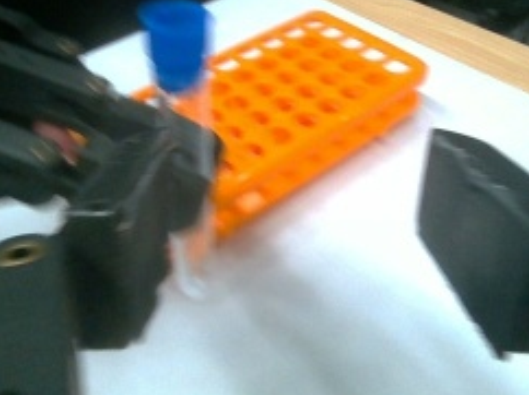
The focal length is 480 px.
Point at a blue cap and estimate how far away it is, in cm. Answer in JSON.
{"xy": [175, 16], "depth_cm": 11.5}
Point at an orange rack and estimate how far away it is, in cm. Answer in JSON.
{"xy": [313, 86], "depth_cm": 33.7}
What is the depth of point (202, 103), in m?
0.126
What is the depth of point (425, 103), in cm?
38.7
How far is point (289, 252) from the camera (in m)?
0.294
